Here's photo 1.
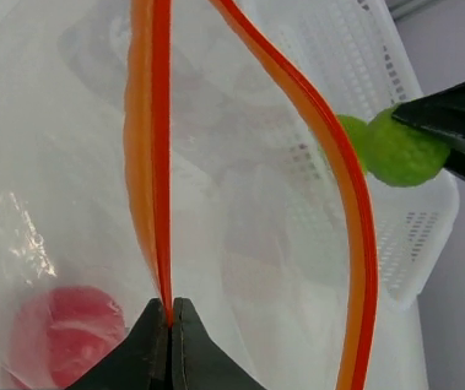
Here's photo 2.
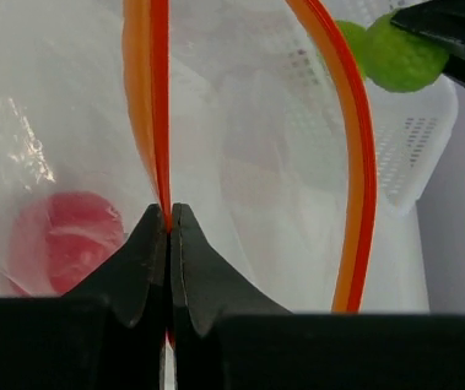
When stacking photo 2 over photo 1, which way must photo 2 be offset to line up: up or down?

down

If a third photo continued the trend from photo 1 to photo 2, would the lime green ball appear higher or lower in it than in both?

higher

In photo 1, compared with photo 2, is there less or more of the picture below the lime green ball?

less

